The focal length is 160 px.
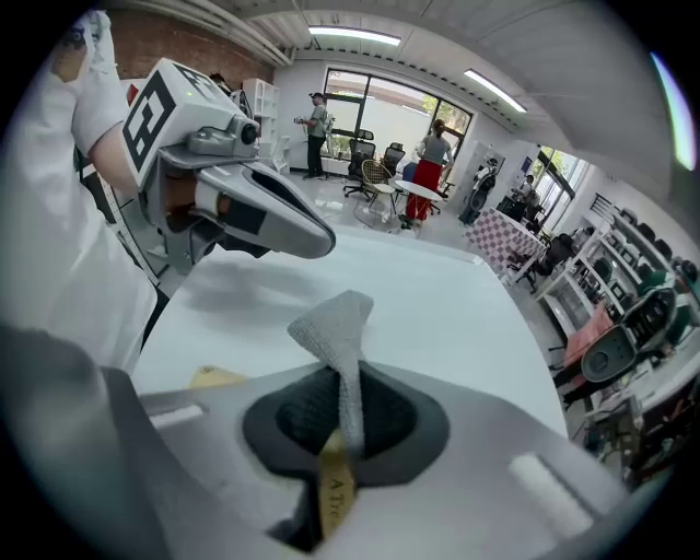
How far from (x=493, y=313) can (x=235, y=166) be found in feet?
1.367

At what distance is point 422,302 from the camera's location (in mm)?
242

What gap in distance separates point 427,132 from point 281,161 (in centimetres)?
340.3

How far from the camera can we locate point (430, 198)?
1.389 m

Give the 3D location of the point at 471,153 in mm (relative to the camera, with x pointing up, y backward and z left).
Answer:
(2906, -2774, -2825)

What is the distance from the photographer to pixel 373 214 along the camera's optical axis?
8.204 feet

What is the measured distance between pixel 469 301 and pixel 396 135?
14.865 feet

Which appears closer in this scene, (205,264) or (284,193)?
(284,193)

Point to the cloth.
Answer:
[335, 328]

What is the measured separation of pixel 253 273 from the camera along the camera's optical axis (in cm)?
22.3

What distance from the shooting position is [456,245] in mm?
2417

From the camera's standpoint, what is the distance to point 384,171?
217.1 centimetres

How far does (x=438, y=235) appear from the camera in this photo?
2.541 m

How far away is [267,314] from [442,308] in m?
0.252

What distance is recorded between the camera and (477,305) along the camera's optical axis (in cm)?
25.7

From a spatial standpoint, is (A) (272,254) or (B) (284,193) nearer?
(B) (284,193)

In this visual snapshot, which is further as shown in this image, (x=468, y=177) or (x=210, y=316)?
(x=468, y=177)

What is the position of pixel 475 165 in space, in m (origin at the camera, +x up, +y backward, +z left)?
(2.702, -2.937, -2.987)
